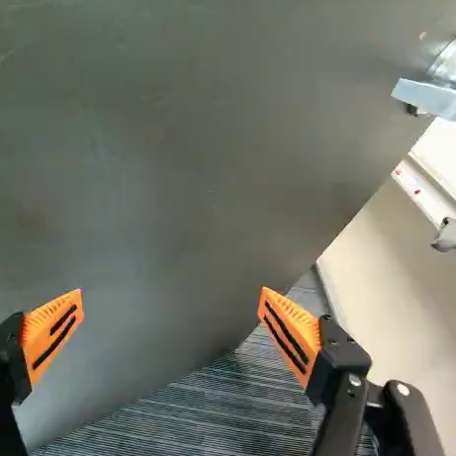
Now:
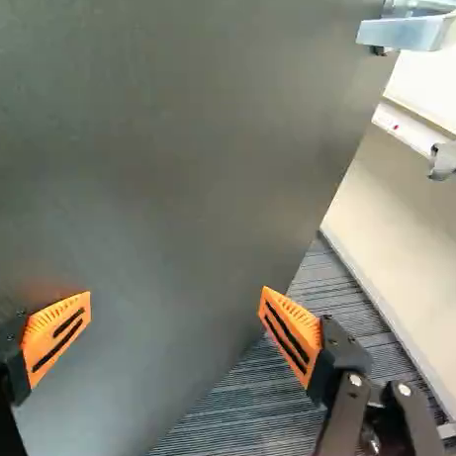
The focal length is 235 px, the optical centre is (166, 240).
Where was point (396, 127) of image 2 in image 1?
[417, 191]
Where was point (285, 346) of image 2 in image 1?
on the gripper
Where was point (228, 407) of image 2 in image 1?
[180, 403]
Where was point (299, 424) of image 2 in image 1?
[240, 440]
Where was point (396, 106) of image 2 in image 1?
[419, 170]
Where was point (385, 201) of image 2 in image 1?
[384, 257]
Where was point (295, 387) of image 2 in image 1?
[247, 404]
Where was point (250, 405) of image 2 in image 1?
[200, 408]
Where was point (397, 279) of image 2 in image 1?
[373, 333]
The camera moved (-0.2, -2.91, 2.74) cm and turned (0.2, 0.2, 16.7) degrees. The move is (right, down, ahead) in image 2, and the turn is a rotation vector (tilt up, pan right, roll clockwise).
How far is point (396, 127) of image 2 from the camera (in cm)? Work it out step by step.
Same point in image 1: (417, 191)
Lens distortion: too large to triangulate
Depth ~ 65.5 cm
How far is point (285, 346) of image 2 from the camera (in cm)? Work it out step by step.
Same point in image 1: it moves with the camera, so can't triangulate
Depth ~ 14.5 cm
